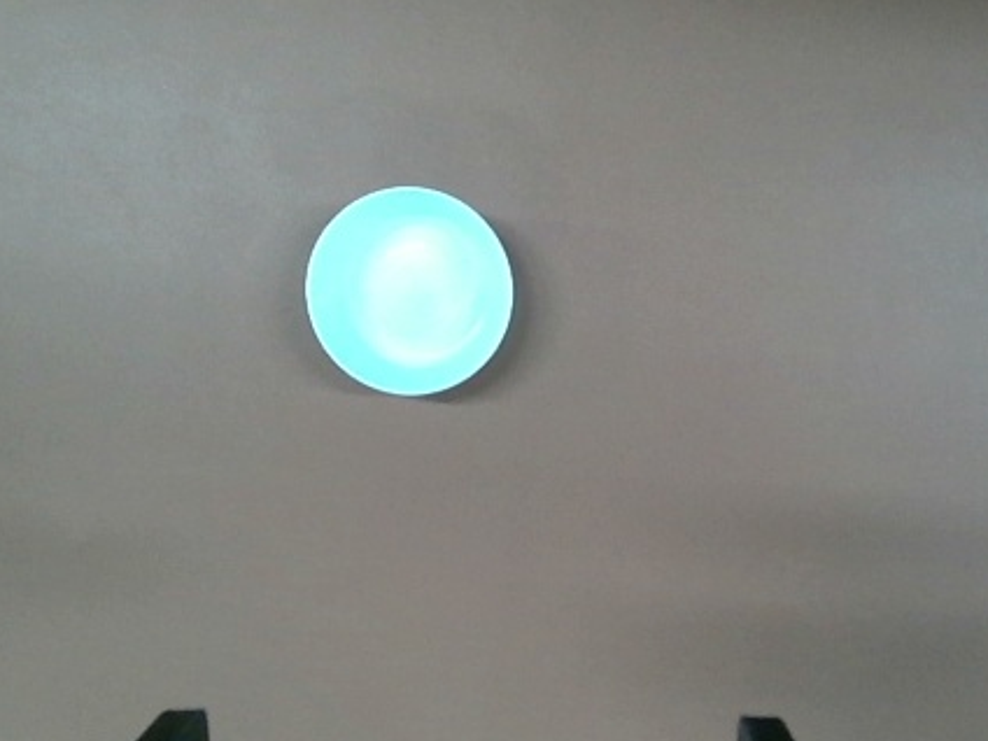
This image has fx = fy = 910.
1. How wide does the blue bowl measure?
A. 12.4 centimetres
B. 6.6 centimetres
A. 12.4 centimetres
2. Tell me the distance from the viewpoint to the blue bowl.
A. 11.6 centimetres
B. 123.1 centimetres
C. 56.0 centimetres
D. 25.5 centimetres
C. 56.0 centimetres
